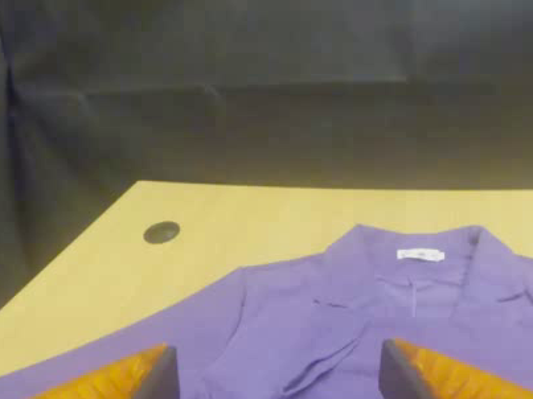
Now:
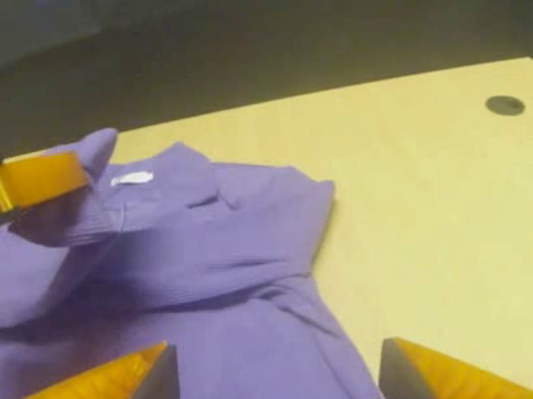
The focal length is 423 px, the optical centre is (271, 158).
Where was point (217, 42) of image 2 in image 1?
[525, 119]
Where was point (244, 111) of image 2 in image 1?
[528, 195]
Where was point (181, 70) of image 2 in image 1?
[479, 139]
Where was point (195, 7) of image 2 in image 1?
[515, 77]
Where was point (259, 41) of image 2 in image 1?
out of view
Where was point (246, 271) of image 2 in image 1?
out of view
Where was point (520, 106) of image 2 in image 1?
out of view
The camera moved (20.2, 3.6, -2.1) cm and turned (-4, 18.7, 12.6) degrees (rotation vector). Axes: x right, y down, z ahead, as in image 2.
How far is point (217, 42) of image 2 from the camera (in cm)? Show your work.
Same point in image 1: (525, 119)
Lens distortion: too large to triangulate
Depth by eye ≈ 54.2 cm
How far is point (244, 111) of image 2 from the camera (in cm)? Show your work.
Same point in image 1: (528, 195)
Lens distortion: too large to triangulate
Depth by eye ≈ 58.2 cm
